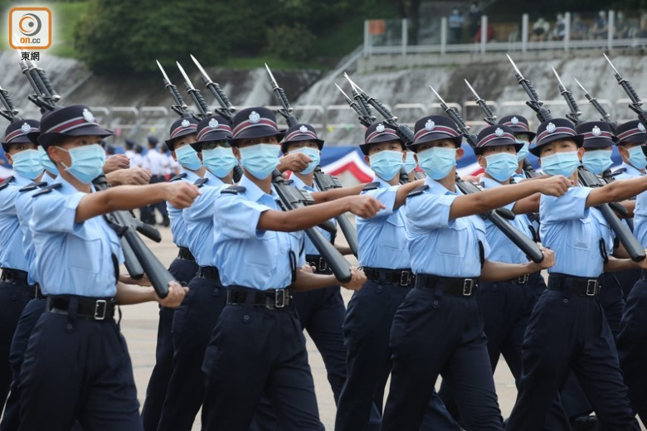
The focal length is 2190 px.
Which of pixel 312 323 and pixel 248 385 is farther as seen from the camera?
pixel 312 323

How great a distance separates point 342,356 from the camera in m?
15.3

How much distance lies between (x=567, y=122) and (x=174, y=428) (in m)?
3.27

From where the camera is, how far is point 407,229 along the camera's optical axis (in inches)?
531

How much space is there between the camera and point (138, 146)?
50420 mm

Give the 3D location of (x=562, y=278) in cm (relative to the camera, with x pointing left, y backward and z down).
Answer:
(-150, -1369, 39)

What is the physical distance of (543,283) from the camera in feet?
53.5

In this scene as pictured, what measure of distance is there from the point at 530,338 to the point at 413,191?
1342 millimetres

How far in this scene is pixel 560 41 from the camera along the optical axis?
67.9 meters

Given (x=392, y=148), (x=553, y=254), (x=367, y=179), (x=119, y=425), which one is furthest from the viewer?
(x=367, y=179)

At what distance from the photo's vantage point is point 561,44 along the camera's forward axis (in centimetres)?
6782

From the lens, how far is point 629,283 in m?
18.3

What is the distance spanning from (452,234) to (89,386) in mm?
2832

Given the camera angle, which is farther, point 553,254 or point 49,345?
point 553,254

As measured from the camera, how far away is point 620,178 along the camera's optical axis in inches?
707

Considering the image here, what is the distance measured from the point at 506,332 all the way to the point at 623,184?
3.29 meters

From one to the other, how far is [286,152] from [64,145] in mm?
6527

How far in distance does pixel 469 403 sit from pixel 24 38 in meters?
22.8

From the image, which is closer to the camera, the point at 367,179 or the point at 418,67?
the point at 367,179

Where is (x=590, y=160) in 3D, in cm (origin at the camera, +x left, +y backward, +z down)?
(-202, -1652, -42)

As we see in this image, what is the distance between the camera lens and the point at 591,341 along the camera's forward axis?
1342cm

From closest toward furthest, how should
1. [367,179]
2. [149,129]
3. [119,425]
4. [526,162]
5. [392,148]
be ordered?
[119,425], [392,148], [526,162], [367,179], [149,129]

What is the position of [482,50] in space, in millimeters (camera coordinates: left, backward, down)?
(-5197, -71518, -5387)
